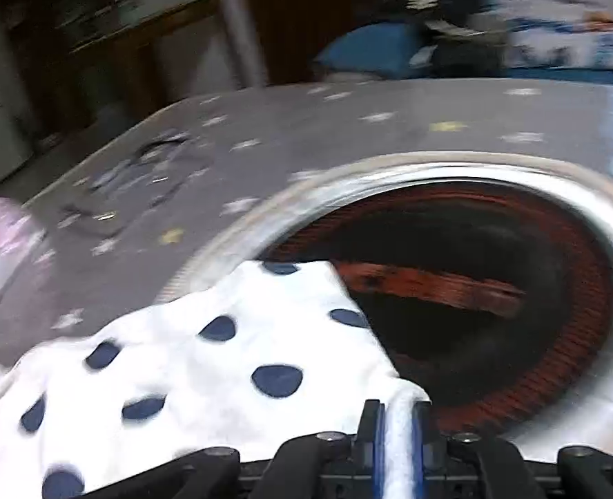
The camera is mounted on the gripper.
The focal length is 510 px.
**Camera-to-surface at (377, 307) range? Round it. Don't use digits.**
eleven inches

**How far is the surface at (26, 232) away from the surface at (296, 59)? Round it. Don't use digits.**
one hundred five inches

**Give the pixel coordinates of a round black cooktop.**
(505, 294)

